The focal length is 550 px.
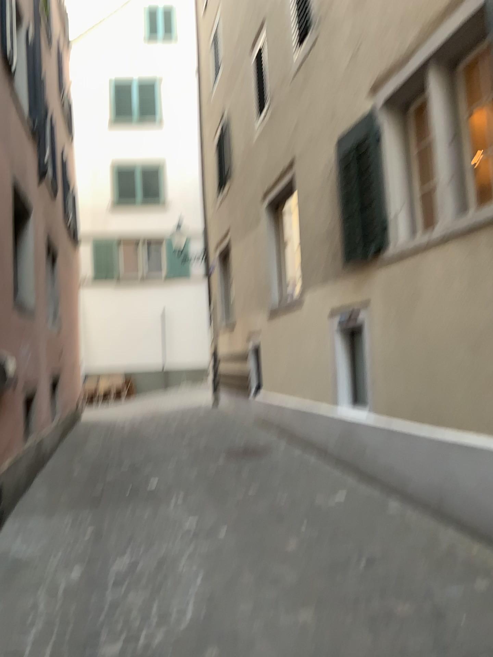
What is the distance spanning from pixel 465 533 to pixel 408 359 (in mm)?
1521

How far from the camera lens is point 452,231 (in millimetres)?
4297

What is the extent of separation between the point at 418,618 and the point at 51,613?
2040 millimetres

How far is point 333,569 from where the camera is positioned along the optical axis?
351 centimetres

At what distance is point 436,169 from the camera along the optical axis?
4.59 meters

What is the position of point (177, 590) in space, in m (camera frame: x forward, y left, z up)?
(3.37, 0.43, -1.61)

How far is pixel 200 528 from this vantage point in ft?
14.5

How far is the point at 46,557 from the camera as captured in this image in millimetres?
3957

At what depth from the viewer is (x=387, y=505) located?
474 centimetres

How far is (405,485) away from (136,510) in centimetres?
242

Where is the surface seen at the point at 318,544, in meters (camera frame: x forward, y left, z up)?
(3.95, -0.51, -1.56)

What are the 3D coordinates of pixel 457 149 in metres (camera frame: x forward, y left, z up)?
(4.50, -1.71, 1.45)

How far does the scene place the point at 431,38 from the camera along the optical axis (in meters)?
4.32

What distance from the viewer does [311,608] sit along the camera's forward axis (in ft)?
10.0

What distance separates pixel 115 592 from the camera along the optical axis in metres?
3.38
